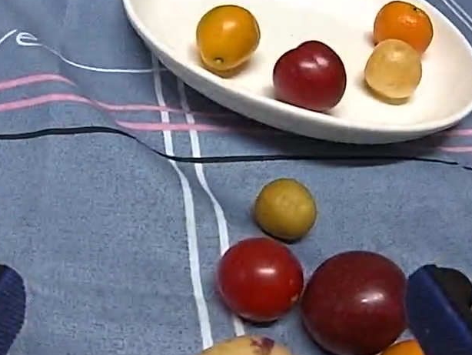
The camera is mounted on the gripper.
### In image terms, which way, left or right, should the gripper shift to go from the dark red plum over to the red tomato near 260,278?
left

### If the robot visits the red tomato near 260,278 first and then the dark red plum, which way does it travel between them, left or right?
right

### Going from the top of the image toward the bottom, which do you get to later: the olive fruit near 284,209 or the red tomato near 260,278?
the red tomato

